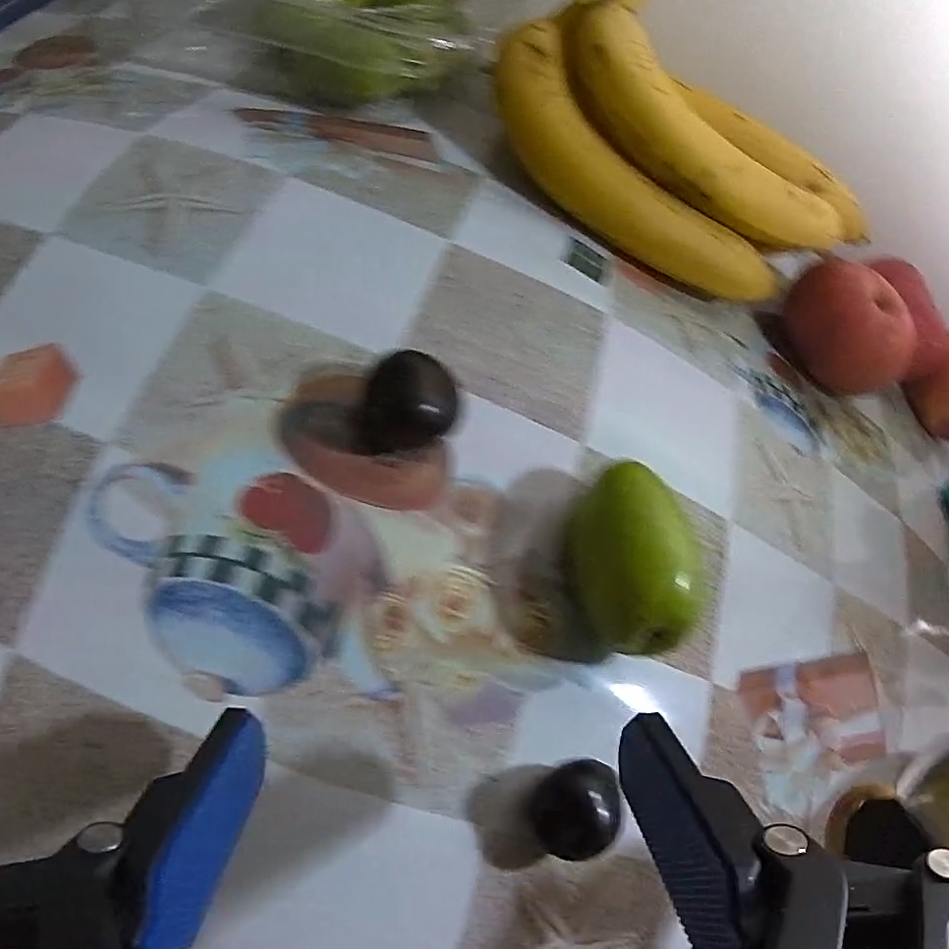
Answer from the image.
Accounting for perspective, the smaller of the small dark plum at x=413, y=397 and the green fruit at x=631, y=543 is the small dark plum.
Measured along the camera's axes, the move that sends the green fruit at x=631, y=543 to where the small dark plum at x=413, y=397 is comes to 2.3 inches left, 1.5 inches up and 0.1 inches forward.
